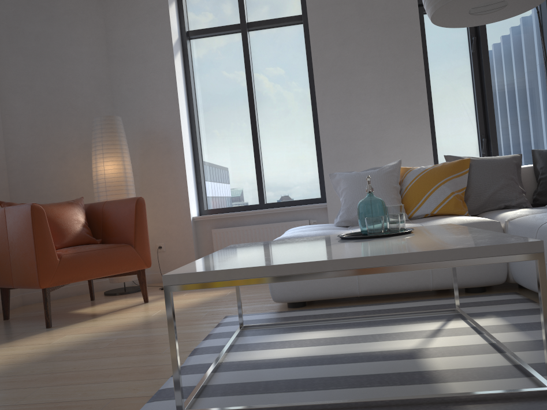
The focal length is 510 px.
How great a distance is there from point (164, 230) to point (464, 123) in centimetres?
312

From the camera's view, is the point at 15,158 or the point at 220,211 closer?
the point at 15,158

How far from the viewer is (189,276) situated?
1.52m

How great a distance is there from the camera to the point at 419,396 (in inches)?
57.4

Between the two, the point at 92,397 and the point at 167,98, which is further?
the point at 167,98

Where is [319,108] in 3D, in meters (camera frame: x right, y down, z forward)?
(0.43, -0.90, 4.76)

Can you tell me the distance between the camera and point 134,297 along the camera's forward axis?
4.15 meters

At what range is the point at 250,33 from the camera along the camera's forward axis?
5294mm

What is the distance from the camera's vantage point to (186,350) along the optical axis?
2339 millimetres

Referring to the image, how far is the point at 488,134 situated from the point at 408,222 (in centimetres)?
213

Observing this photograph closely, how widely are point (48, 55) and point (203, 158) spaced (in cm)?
171

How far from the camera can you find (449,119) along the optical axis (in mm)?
5083

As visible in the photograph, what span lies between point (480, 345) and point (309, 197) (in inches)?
134

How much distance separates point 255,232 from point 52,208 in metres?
1.85

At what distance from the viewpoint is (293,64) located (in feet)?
17.2

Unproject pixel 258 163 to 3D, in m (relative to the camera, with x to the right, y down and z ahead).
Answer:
(-0.15, -0.42, 5.17)

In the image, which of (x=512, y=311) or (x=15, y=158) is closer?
(x=512, y=311)

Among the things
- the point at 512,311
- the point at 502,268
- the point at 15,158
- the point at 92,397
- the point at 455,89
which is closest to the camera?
the point at 92,397

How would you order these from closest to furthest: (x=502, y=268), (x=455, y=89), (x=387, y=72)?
(x=502, y=268)
(x=387, y=72)
(x=455, y=89)

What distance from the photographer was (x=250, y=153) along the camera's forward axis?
5.30m

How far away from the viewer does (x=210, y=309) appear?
10.8 ft

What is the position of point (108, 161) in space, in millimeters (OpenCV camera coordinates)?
(-1413, -373, 4392)

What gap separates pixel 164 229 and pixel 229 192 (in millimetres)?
801
